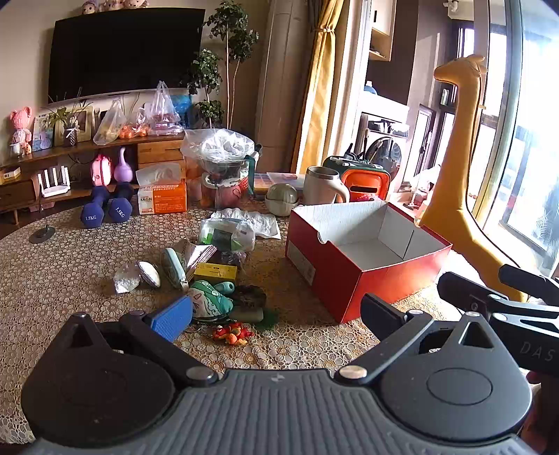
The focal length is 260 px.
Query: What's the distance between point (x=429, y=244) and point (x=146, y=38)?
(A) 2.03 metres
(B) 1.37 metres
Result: (A) 2.03 metres
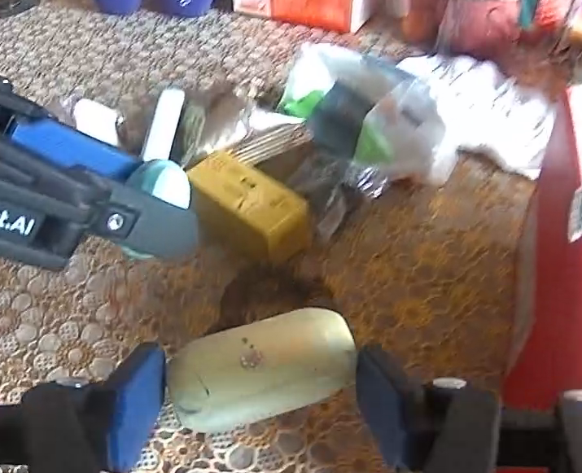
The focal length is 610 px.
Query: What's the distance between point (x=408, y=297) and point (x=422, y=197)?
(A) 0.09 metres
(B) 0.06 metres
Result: (A) 0.09 metres
